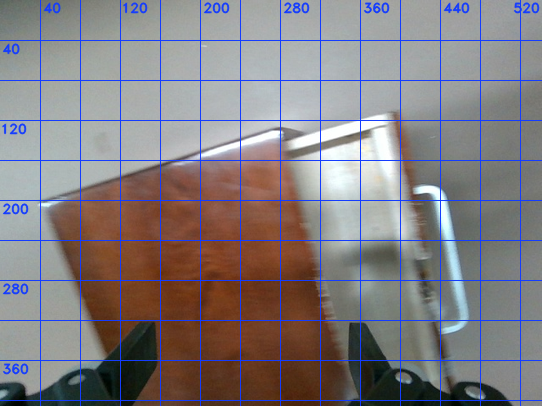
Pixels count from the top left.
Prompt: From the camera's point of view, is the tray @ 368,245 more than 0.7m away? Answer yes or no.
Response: No

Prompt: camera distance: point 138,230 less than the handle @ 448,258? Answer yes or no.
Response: Yes

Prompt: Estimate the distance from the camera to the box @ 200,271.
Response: ~0.322m

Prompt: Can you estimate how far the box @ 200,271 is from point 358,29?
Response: ~0.377m

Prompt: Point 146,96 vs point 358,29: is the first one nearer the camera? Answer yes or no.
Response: No

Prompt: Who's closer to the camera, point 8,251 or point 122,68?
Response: Point 122,68

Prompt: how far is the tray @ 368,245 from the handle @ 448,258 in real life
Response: ~0.185m

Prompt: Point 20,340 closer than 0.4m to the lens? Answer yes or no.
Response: No

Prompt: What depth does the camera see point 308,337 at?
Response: ~0.318m

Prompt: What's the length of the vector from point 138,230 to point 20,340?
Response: ~0.549m

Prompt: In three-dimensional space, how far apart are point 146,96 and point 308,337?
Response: ~0.424m

